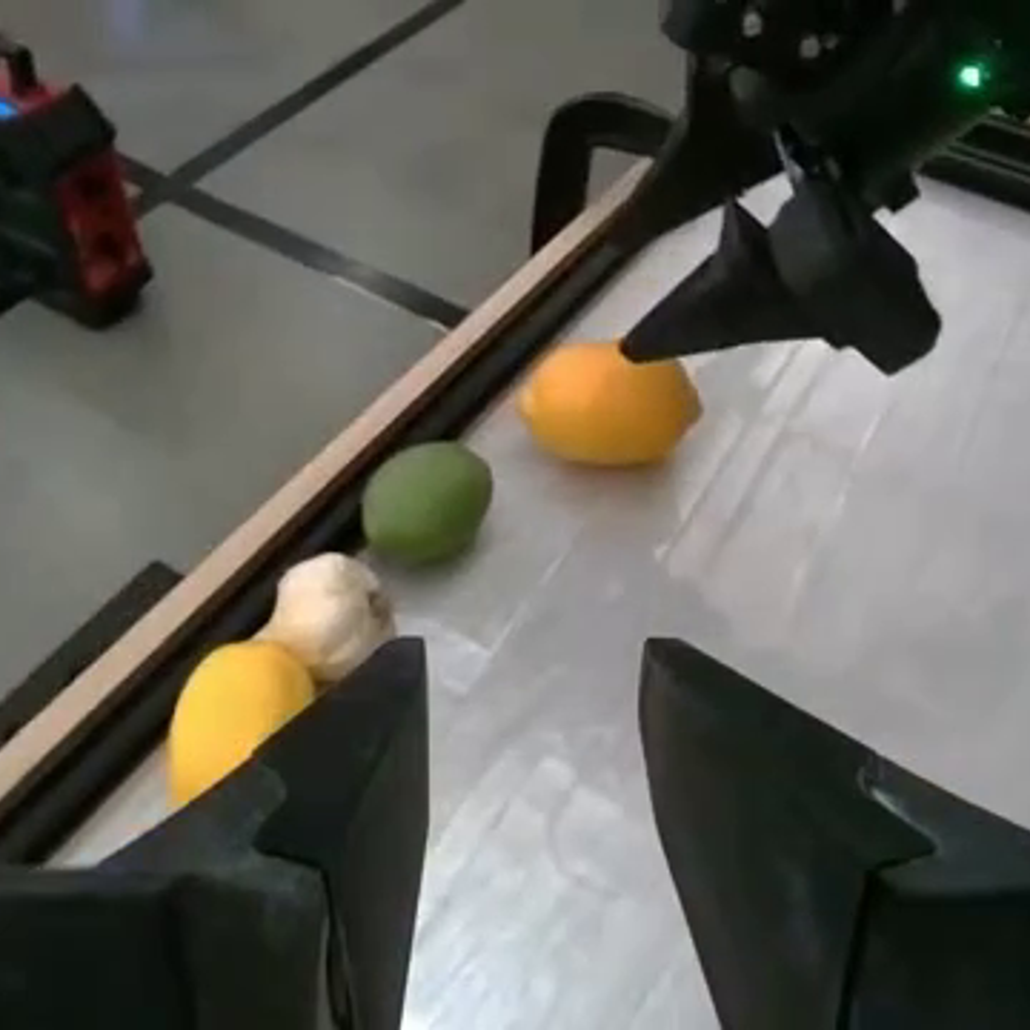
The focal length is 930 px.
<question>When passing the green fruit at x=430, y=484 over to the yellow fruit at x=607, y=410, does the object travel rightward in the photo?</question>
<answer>Yes.</answer>
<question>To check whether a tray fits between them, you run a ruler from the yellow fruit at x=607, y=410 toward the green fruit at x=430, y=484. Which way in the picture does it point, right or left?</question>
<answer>Left.</answer>
